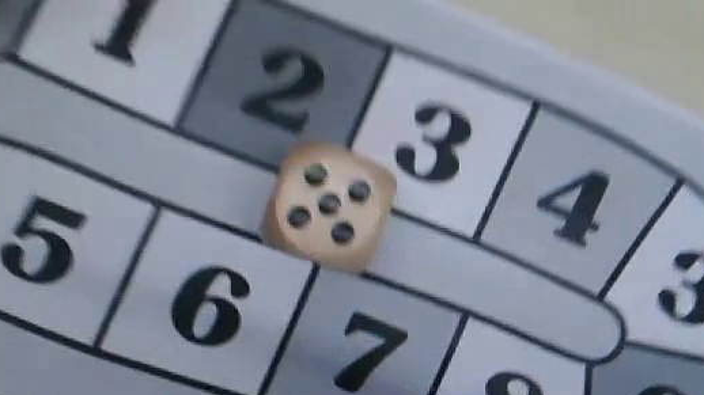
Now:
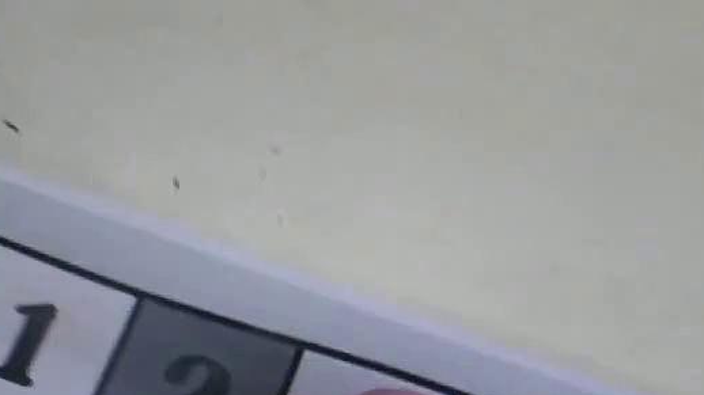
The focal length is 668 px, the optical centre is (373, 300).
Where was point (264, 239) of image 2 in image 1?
out of view
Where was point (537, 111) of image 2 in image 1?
out of view
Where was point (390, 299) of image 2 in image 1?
[474, 10]
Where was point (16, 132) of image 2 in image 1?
out of view
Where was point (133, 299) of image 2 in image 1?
out of view
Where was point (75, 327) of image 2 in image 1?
[174, 12]
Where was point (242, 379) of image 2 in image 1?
[334, 75]
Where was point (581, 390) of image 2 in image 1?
[638, 105]
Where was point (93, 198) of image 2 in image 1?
out of view
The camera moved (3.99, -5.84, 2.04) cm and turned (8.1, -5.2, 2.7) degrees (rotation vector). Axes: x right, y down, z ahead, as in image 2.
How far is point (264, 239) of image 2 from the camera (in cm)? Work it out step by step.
Same point in image 1: out of view, so can't triangulate
Estimated depth ≈ 18.7 cm
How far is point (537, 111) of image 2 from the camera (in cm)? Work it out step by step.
Same point in image 1: out of view, so can't triangulate
Estimated depth ≈ 19.4 cm
